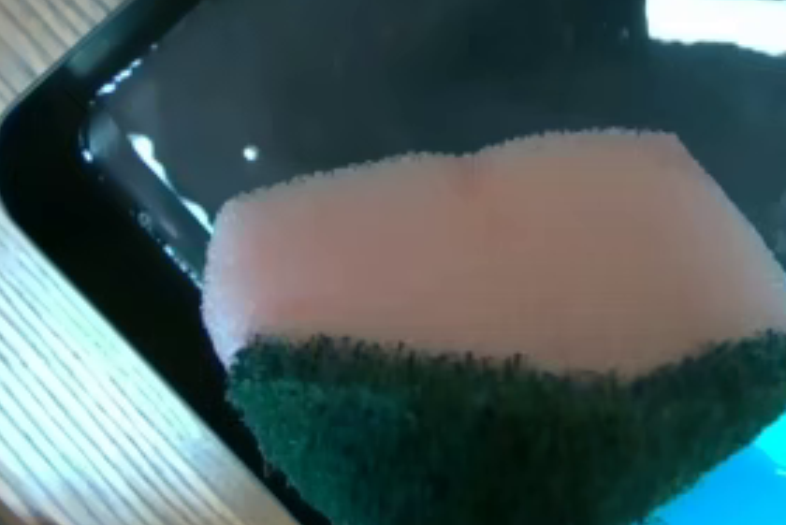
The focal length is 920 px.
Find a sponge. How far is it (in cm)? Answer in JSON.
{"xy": [509, 335], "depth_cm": 6.9}
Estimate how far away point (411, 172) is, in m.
0.082
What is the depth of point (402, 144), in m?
0.271
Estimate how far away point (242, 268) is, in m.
0.075
